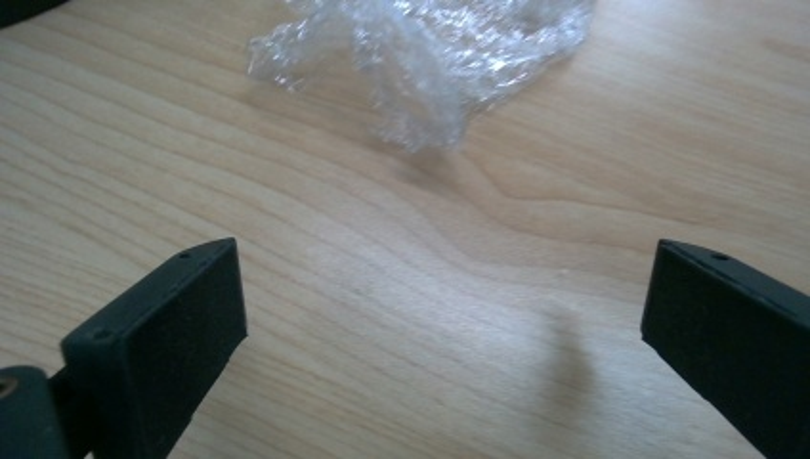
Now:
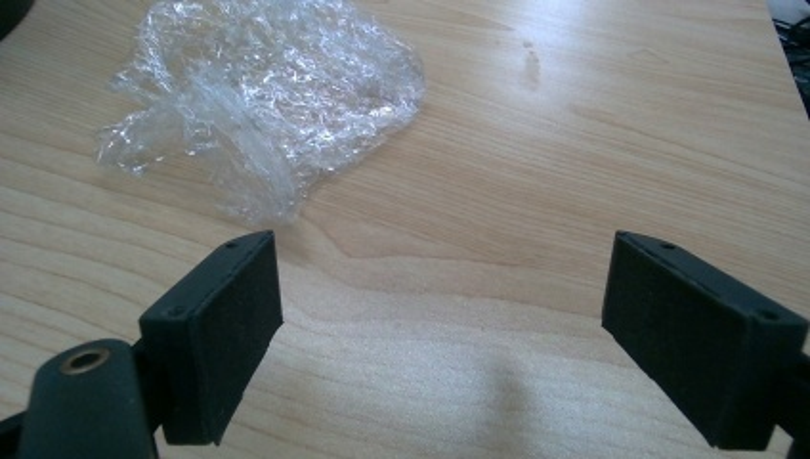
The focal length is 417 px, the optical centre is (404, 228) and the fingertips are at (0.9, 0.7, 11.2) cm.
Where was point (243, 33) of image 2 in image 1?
out of view
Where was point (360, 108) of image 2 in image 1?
[515, 32]
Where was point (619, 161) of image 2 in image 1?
out of view
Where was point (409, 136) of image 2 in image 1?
[570, 69]
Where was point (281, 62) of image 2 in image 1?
out of view
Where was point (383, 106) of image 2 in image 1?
[541, 32]
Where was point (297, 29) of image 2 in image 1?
out of view
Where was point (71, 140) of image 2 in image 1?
[216, 54]
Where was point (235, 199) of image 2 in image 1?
[391, 124]
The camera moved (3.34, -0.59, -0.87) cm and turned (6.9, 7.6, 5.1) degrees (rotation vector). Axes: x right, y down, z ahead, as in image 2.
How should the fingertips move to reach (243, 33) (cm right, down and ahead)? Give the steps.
Match in image 1: out of view, so can't triangulate
Depth by eye ≈ 17.7 cm
Right of the camera = (x - centre x) * depth / focal length = (243 - 404) * 17.7 / 417 = -6.8 cm
Down from the camera = (y - centre y) * depth / focal length = (33 - 228) * 17.7 / 417 = -8.3 cm
From the fingertips = (right, down, depth) - fingertips = (-6.8, -8.3, 17.7) - (0.9, 0.7, 11.2) = (-7.7, -9.0, 6.5) cm
Is that point where the fingertips would close? no
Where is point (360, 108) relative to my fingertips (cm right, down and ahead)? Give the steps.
Match in image 1: (515, 32)
Lens distortion: small
Corrected for the turn = (515, 32) rotated by (-6.9, -7.6, -5.1) degrees = (439, 88)
Disparity in x = 439 - 360 = 79 px
Pixels from centre = 439 - 404 = 35 px
Depth = (focal length * move right - pixels from centre * move ahead) / disparity = (417 * 3.34 - 35 * (-0.87)) / 79 = (1392.78 - (-30.45)) / 79 = 1423.23 / 79 = 18.0 cm
Right of the camera = (x - centre x) * depth / focal length = (360 - 404) * 18.0 / 417 = -1.9 cm
Down from the camera = (y - centre y) * depth / focal length = (108 - 228) * 18.0 / 417 = -5.2 cm
From the fingertips = (right, down, depth) - fingertips = (-1.9, -5.2, 18.0) - (0.9, 0.7, 11.2) = (-2.8, -5.9, 6.8) cm
Is that point where the fingertips would close? no
